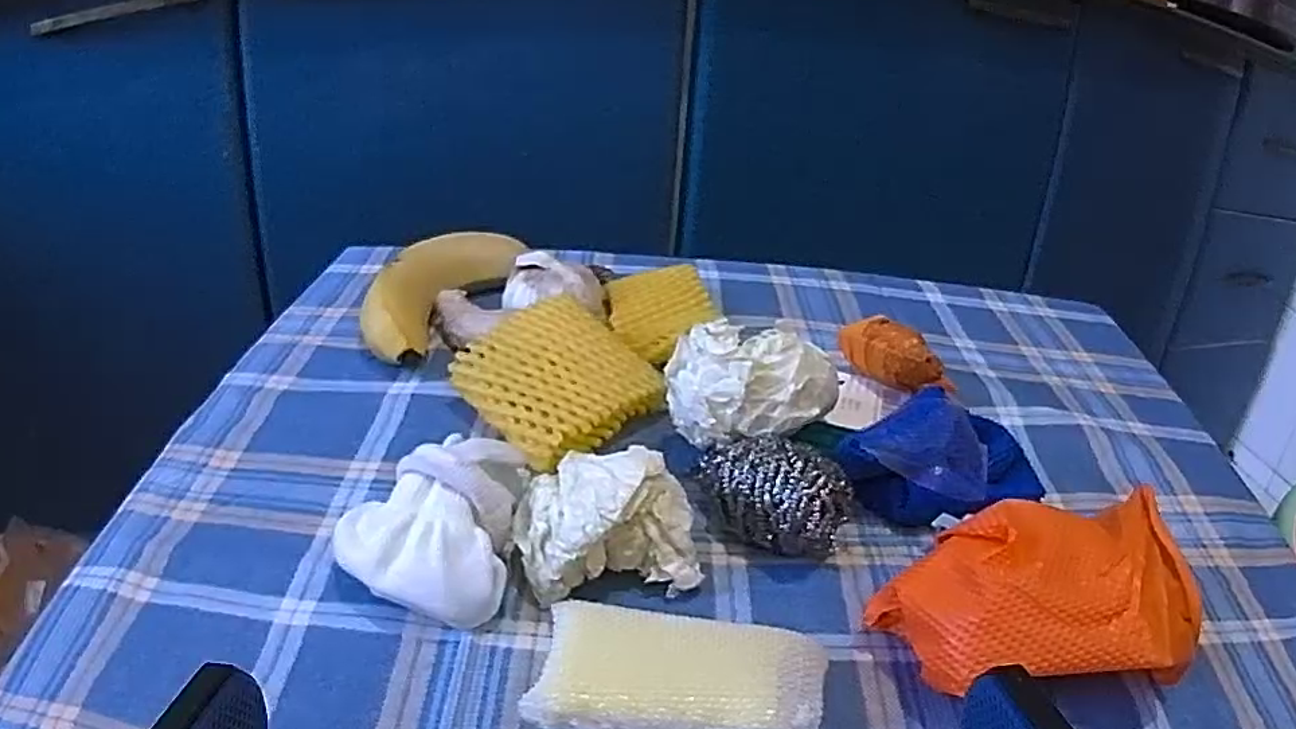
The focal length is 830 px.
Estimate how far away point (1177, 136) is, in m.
0.868
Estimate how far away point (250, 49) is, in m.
0.561
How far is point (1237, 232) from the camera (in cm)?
100.5
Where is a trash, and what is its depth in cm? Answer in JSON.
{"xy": [1039, 589], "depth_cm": 22.9}
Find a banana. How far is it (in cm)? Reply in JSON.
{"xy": [449, 261], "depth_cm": 46.6}
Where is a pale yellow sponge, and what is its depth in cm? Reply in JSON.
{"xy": [621, 674], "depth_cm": 23.4}
